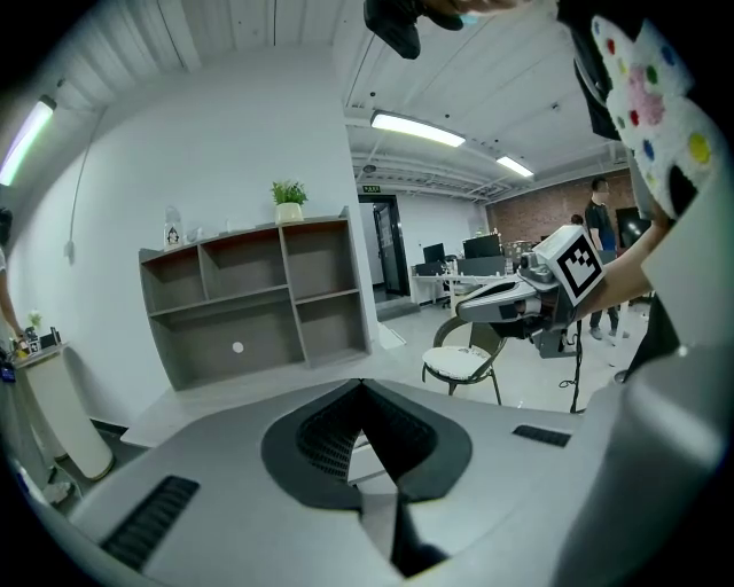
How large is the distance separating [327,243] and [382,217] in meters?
3.928

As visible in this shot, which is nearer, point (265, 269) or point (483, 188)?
point (265, 269)

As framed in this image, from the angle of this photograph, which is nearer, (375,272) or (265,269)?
(265,269)

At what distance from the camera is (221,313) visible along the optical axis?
23.73 inches

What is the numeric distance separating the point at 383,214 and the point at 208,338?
14.232 feet

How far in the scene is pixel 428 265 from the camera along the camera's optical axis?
353.4 cm

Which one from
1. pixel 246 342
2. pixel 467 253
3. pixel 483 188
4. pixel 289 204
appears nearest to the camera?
pixel 289 204

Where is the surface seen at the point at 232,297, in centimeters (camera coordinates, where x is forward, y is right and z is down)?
(52.0, -47.0, 2.0)

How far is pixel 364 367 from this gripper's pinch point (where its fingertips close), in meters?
0.550

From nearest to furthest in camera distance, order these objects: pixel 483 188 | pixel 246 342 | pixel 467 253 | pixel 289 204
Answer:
pixel 289 204 < pixel 246 342 < pixel 467 253 < pixel 483 188

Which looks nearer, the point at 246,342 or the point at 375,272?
the point at 246,342

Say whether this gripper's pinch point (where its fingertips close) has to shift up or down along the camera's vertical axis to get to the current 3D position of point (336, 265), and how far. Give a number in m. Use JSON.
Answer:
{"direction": "up", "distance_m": 0.170}

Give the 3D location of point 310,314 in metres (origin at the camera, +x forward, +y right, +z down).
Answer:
(0.731, -0.244, 0.101)

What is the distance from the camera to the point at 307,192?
689mm

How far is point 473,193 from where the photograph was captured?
4.213 metres

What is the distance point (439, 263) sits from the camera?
125.83 inches

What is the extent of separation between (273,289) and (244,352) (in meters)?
0.353

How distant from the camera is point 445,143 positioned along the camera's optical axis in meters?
2.268

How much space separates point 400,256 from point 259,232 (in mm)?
3831

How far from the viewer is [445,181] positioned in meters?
3.632

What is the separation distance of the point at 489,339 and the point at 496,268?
4.945ft

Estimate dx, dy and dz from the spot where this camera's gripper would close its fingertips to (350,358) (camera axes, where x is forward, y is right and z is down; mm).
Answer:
(584, -73, 226)

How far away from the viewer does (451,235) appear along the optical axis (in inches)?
171.23

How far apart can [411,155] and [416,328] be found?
3.142 metres

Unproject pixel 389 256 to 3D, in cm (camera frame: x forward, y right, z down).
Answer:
(438.5, 60.5, -92.2)

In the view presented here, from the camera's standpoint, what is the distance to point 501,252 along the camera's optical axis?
6.400 feet

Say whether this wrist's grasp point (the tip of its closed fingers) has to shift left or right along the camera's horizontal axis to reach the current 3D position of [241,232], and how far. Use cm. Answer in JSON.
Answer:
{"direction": "left", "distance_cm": 44.7}
